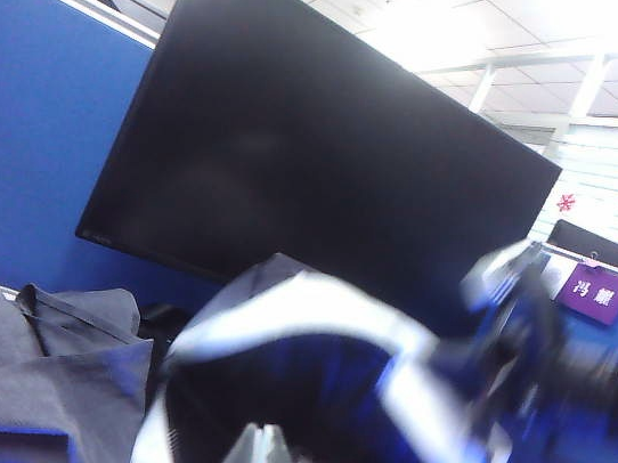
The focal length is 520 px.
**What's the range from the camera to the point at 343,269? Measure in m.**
approximately 0.736 meters

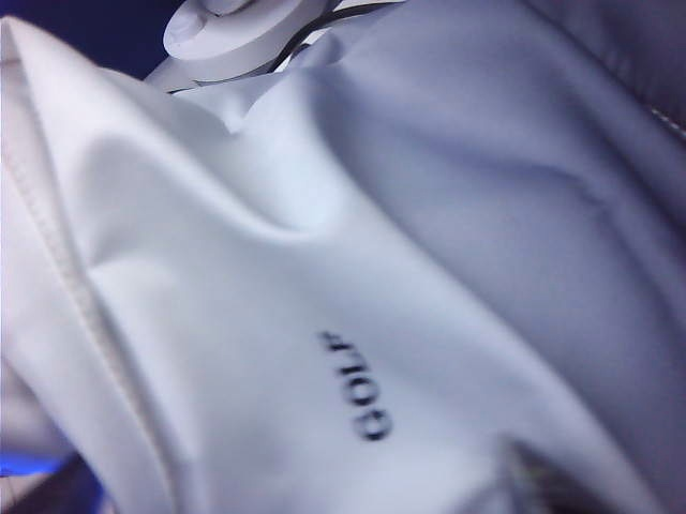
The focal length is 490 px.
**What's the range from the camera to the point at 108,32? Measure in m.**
approximately 0.615 meters

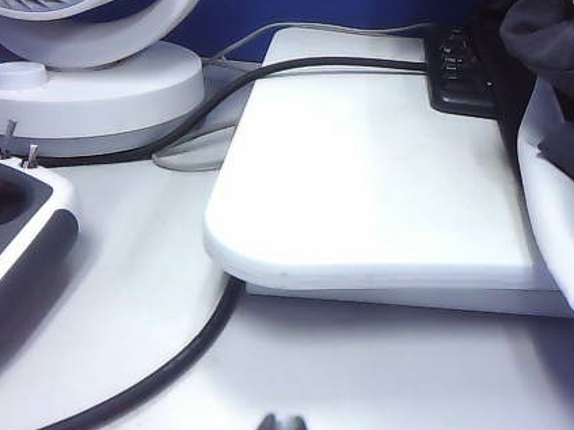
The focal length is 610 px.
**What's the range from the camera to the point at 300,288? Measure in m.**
approximately 0.308 meters

